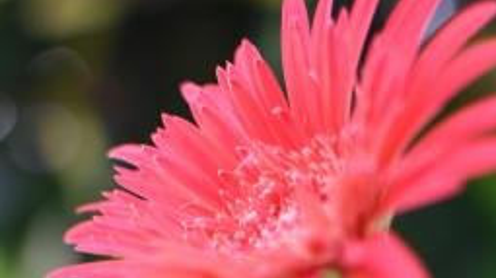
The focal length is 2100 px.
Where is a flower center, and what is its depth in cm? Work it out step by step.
Pixel: (271, 199)
Endpoints: (185, 238), (345, 166)
Span in pixels = √((345 - 185)² + (238 - 166)²) = 175 px
Real span ≈ 3.1 cm
Depth = focal length · real span / span in pixels = 2100 · 3.1 / 175 = 37.2 cm
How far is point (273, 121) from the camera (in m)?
0.367
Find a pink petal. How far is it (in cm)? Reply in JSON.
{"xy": [469, 166], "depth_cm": 30.2}
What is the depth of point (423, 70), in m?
0.328
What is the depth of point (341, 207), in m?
0.326
